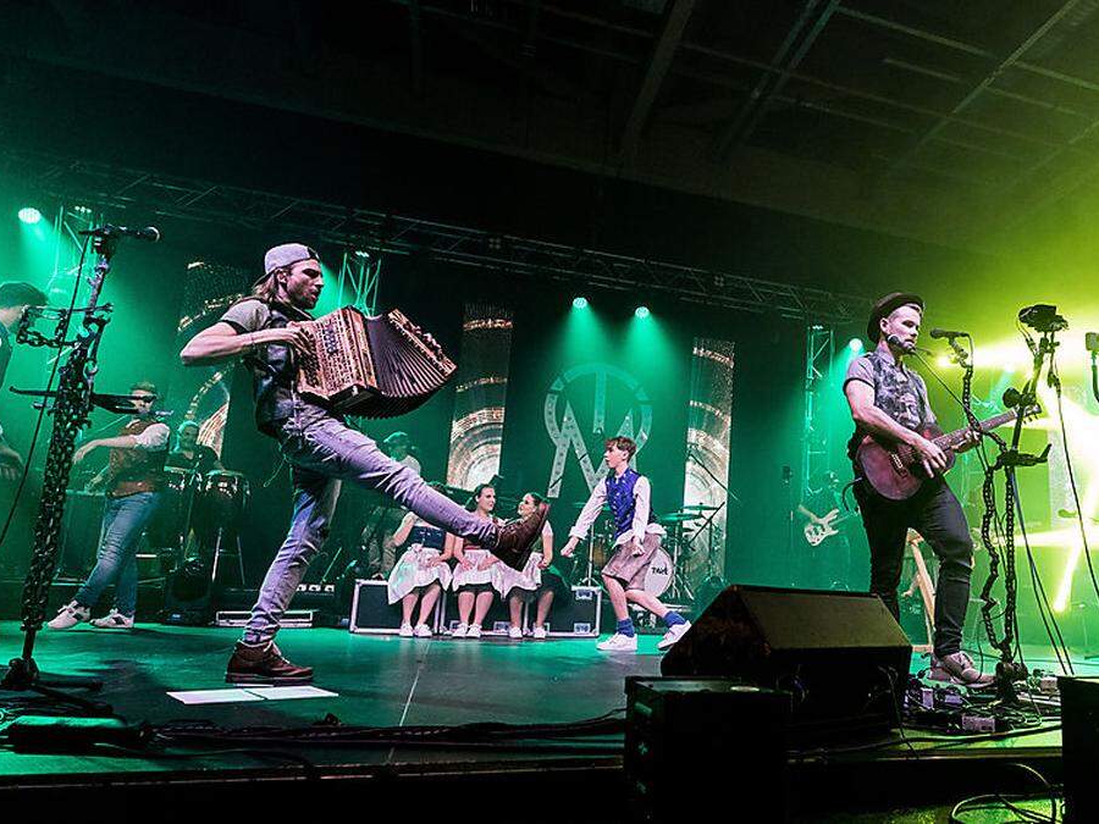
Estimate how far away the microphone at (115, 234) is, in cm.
330.7
